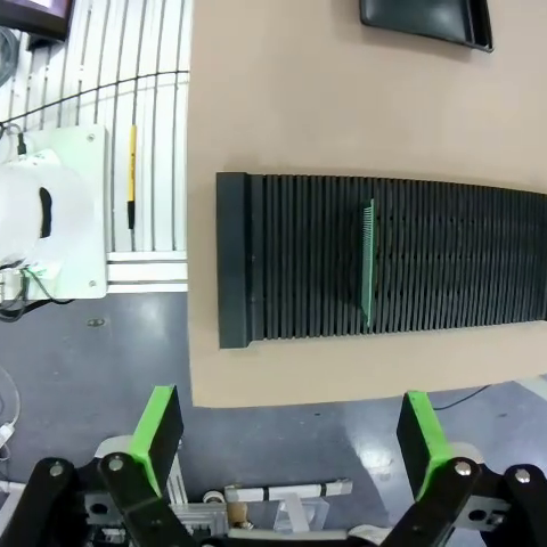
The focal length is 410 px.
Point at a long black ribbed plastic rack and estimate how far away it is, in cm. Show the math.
Pixel: (470, 255)
Edges: (396, 179), (396, 332)
Size in pixels = 332 - 179 = 153 px
Actual size ~ 17.7 cm
Depth = focal length * actual size / size in pixels = 410 * 17.7 / 153 = 47.4 cm
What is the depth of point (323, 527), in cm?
160.6
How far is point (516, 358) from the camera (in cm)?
53.0
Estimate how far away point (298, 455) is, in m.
1.520
